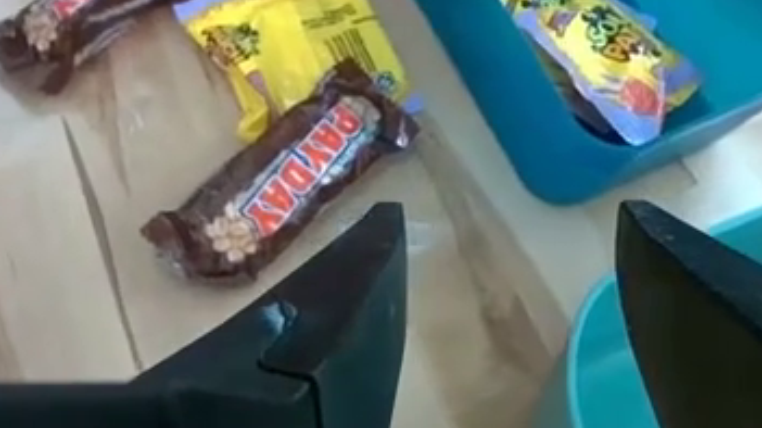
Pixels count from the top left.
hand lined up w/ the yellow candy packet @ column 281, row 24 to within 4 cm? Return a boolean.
false
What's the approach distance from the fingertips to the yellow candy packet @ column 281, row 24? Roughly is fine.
I'd say 19 cm.
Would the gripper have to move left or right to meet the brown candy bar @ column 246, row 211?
left
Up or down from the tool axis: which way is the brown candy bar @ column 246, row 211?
The gripper should go down.
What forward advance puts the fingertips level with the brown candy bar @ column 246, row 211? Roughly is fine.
I'd say 12 cm.
